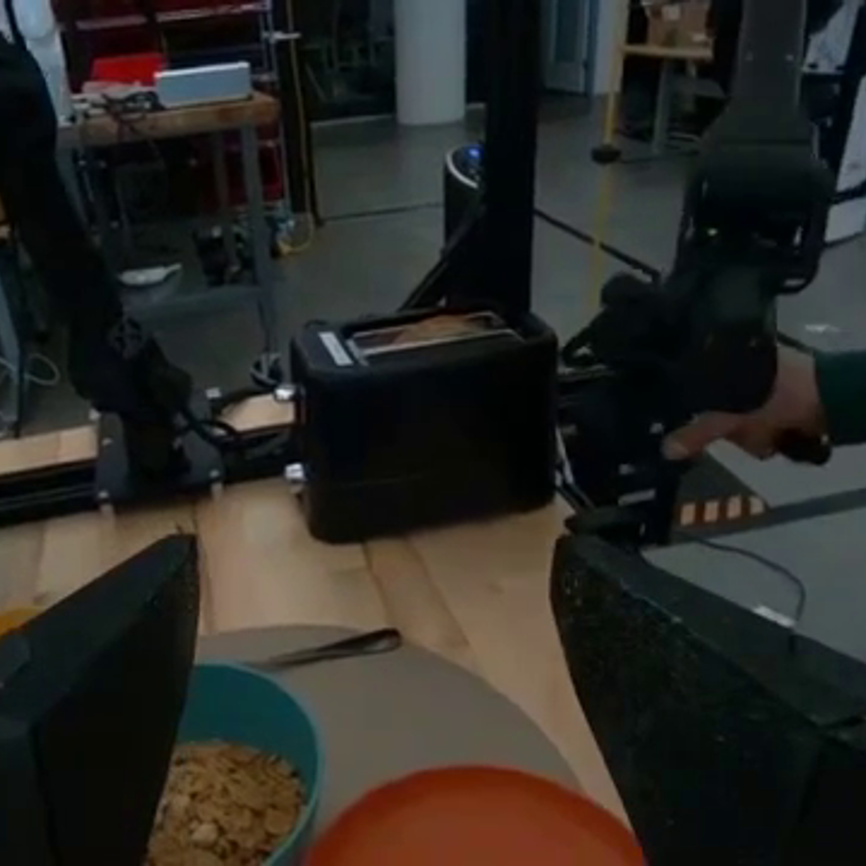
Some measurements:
the teal bowl seen at (244, 710) distance (gripper tips) = 39.2 centimeters
